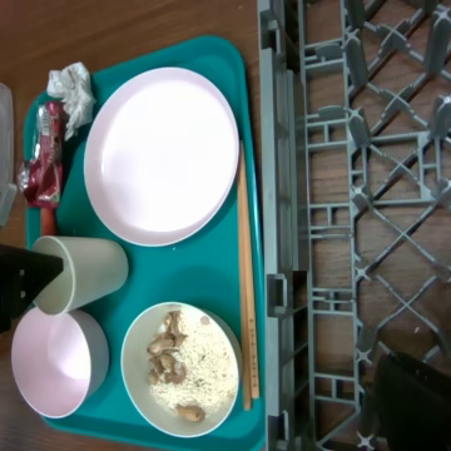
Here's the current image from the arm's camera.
> Distance from the jaw tips to the bowl located at <60, 355> along the approach axis? Measure in m. Answer in a sentence.
Moving straight along its axis, the tool tip reaches the level of the bowl located at <60, 355> after 0.312 meters.
> Relative to the gripper, how far over to the left or right is the plate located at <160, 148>? Measure in m. Answer in a sentence.
I need to move sideways to line up with the plate, and the move is 0.028 meters to the left.
> How far laterally do the gripper fingers have to travel to be aligned with the bowl located at <60, 355>? Measure in m. Answer in a sentence.
Seen from the wrist camera, the bowl located at <60, 355> is offset from the fingertips by 0.154 meters to the left.
> Is the separation between the teal tray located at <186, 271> and the tool tip below 0.5 meters? Return a boolean.
True
> Forward distance along the gripper's pointing direction, fingertips to the plate? Measure in m. Answer in a sentence.
Measured along the approach axis, the fingertips are short of the plate by 0.366 meters.
